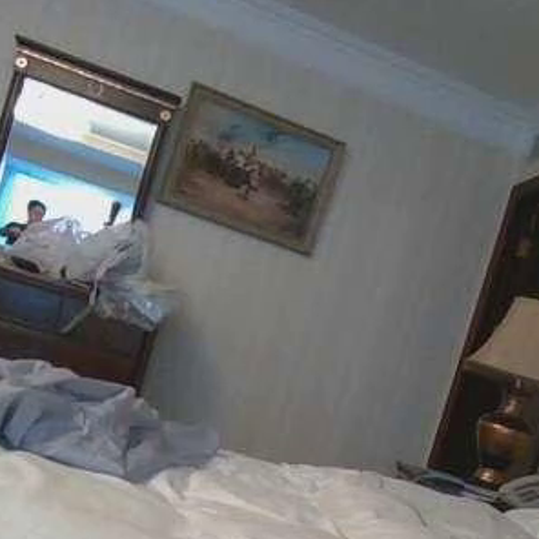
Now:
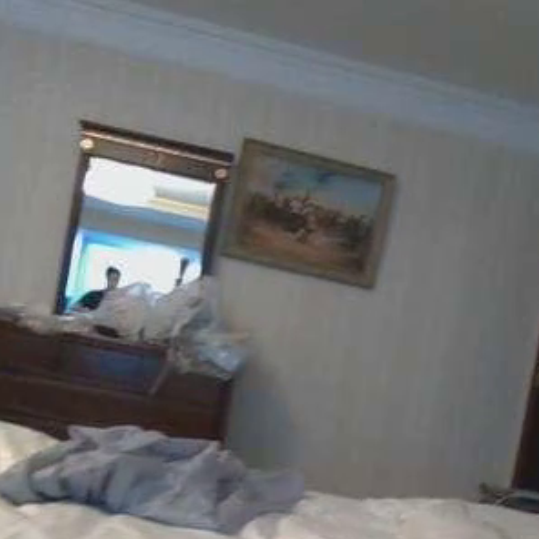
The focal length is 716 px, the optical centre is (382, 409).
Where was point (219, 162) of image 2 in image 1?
[164, 104]
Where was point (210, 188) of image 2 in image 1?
[151, 130]
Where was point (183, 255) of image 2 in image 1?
[114, 198]
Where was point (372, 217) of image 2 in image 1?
[317, 183]
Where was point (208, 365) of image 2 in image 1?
[132, 312]
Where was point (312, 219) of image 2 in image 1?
[255, 176]
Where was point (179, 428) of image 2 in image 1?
[91, 370]
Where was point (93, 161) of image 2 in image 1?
[27, 82]
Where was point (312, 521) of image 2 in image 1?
[225, 479]
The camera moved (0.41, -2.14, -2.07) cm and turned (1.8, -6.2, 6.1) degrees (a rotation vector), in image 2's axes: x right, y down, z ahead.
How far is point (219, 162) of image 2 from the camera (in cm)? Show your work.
Same point in image 1: (164, 104)
Lens distortion: small
Corrected for the turn = (164, 104) rotated by (-1.8, 6.2, -6.1) degrees = (220, 158)
Disparity in y = 158 − 162 = -4 px, too small to triangulate
Depth by eye ≈ 357.8 cm
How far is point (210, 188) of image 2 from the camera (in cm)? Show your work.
Same point in image 1: (151, 130)
Lens distortion: small
Corrected for the turn = (151, 130) rotated by (-1.8, 6.2, -6.1) degrees = (210, 184)
Disparity in y = 184 − 188 = -4 px, too small to triangulate
Depth by eye ≈ 360.1 cm
